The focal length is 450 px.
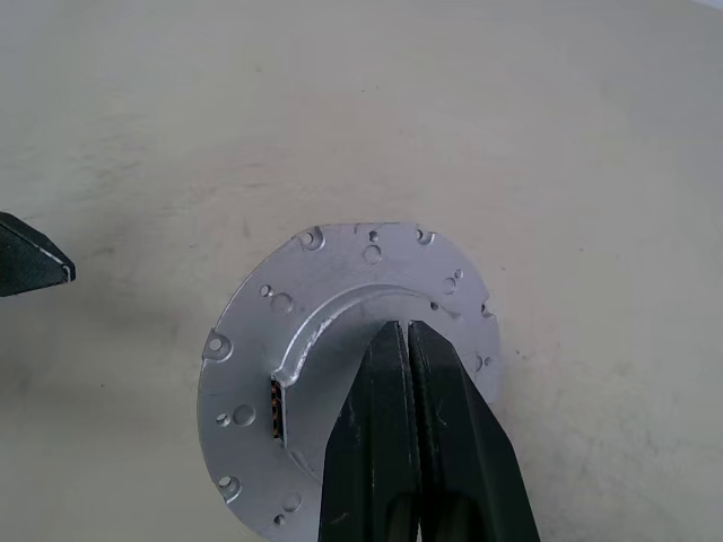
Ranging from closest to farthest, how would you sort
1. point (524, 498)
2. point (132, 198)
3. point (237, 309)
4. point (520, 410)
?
point (524, 498) < point (237, 309) < point (520, 410) < point (132, 198)

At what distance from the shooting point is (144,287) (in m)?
0.22

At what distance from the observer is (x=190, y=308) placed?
0.696 feet

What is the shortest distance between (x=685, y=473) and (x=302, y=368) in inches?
6.12

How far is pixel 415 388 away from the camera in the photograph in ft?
0.25

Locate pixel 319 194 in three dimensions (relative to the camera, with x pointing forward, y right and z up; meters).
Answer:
(0.248, -0.021, 0.042)

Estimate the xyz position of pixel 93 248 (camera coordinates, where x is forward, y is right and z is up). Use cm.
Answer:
(22.6, -13.5, 1.1)

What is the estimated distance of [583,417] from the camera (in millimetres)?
175

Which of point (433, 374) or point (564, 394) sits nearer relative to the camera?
point (433, 374)

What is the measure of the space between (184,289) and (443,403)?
0.18m

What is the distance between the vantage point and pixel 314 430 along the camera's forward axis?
99 millimetres

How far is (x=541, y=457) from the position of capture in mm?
165

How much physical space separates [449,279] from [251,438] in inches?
2.45

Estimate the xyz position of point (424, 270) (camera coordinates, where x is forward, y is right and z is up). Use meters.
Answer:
(0.114, 0.017, 0.000)

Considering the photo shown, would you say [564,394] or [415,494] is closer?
[415,494]

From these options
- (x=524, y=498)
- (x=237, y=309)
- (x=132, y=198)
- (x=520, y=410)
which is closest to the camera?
(x=524, y=498)

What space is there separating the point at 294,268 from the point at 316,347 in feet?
0.06

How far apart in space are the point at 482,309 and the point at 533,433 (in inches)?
3.14

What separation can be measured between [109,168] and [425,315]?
0.720 ft

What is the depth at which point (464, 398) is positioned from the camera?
70mm

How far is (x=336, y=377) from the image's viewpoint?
0.332 ft

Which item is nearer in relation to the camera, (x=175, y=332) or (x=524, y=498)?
(x=524, y=498)

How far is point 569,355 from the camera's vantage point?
19.3cm
